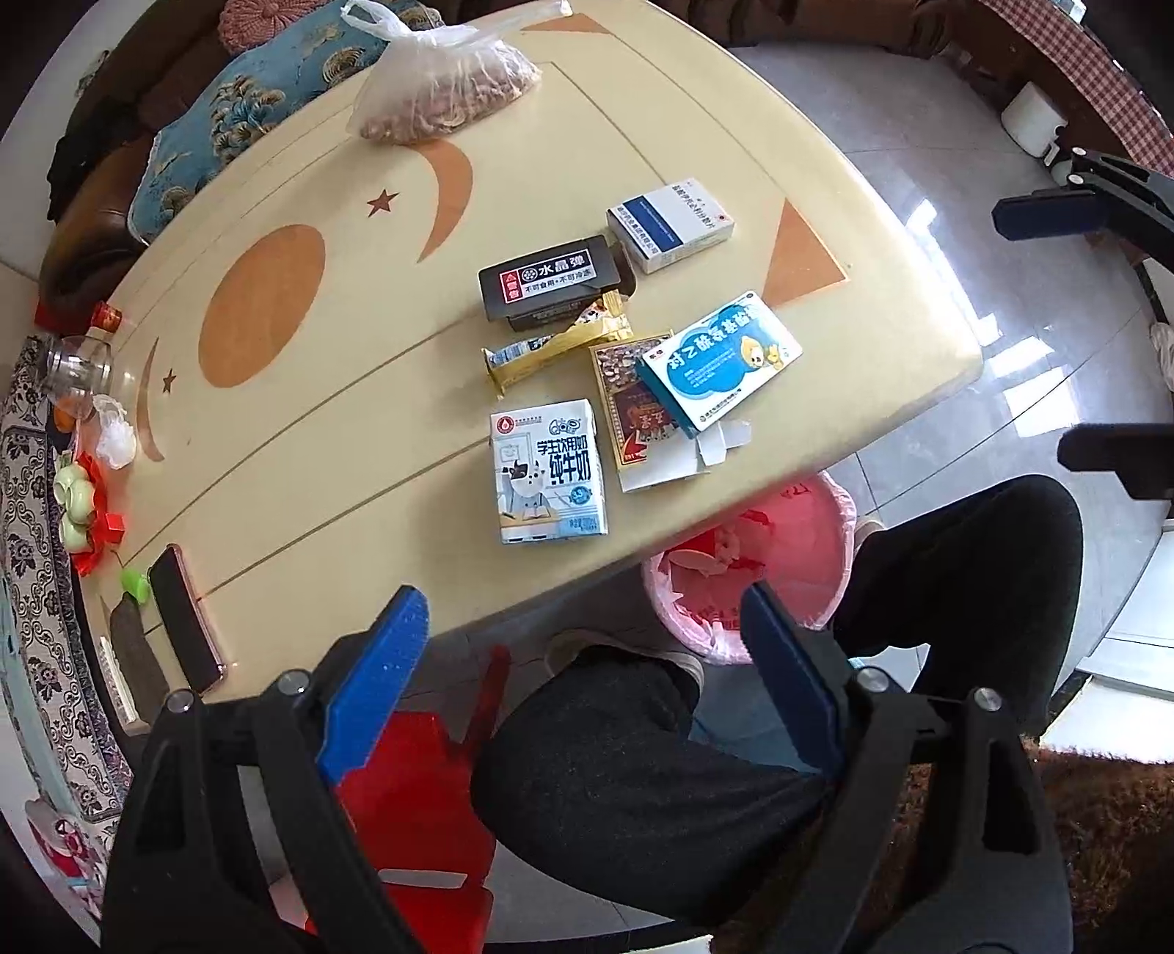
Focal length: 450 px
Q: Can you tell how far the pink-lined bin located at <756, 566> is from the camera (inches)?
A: That's 28.1 in.
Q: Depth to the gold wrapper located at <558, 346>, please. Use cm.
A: It's 29.7 cm away.
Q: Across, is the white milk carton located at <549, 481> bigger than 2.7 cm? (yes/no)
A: yes
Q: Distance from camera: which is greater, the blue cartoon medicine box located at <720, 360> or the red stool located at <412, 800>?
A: The red stool is farther.
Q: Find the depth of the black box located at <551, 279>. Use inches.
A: Around 12.0 in.
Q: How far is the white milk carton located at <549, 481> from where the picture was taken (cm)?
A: Close to 27.0 cm.
